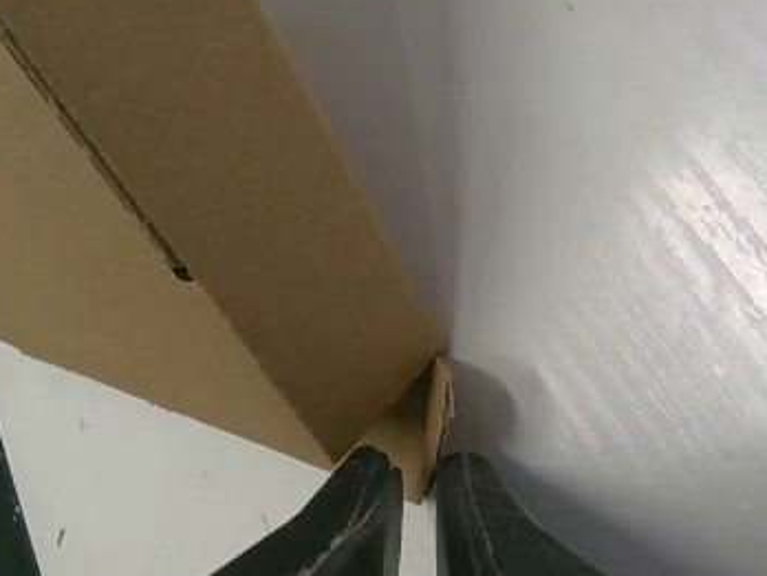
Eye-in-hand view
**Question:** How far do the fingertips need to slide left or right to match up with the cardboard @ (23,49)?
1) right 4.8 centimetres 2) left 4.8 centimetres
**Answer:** 2

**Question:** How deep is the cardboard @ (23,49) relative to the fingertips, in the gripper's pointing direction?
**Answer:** 1.6 centimetres

